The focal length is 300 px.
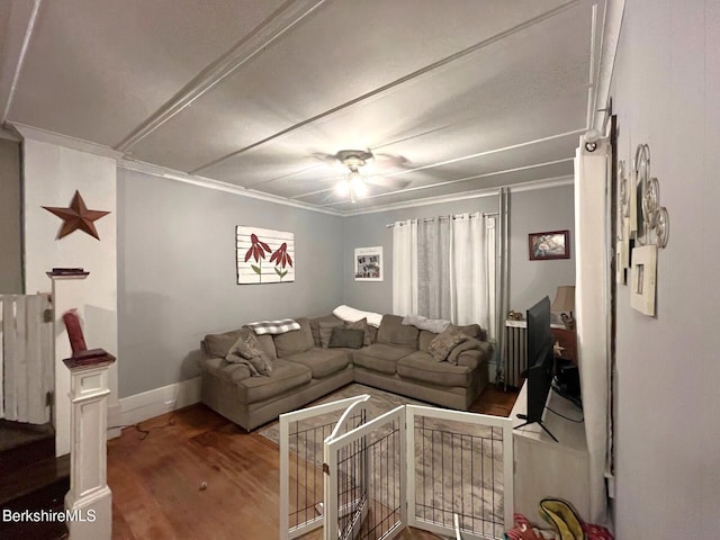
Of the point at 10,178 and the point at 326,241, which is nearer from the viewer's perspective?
the point at 10,178

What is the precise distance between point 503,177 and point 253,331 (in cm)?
348

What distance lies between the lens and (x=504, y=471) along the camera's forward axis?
1484mm

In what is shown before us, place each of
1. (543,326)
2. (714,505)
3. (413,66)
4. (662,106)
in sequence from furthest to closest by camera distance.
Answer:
(543,326)
(413,66)
(662,106)
(714,505)

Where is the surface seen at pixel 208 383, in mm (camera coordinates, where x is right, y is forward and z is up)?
(-1625, 3174, -1214)

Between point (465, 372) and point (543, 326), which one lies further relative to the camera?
point (465, 372)

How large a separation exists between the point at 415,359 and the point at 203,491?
2315mm

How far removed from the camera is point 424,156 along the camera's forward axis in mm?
2775

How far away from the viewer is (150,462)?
2.32 m

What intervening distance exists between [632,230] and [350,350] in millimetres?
3488

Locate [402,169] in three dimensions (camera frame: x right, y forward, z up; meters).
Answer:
(0.44, 3.11, 1.06)

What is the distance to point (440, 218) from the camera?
4.28 meters

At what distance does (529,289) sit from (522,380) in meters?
1.11

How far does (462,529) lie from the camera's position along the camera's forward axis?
5.46ft

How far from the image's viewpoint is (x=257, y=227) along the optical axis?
4035 millimetres

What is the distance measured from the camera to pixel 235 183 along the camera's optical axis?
3682mm

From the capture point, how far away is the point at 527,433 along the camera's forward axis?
1.61 m

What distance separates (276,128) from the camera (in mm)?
2234

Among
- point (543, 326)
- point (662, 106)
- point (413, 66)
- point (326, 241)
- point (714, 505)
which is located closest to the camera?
point (714, 505)

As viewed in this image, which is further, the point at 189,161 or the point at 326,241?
the point at 326,241

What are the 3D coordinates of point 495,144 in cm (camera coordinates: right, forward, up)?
(115, 251, 107)

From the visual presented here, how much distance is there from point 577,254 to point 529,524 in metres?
1.40

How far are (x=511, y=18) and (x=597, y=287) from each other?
1333 millimetres
